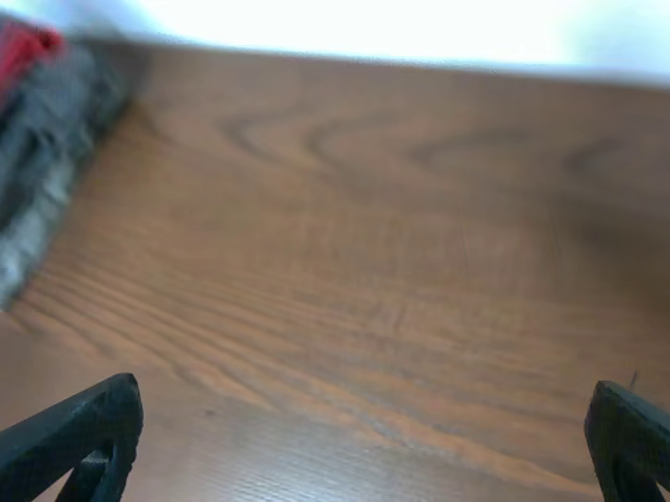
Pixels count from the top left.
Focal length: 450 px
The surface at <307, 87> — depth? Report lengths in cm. 46.5 cm, roughly.
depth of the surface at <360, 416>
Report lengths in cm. Close to 34.6 cm.
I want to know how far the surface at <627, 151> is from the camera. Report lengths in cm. Estimated at 35.9 cm.
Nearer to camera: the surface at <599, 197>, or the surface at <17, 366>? The surface at <599, 197> is closer to the camera.
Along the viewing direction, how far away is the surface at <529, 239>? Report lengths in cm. Roughly 35.6 cm from the viewpoint.
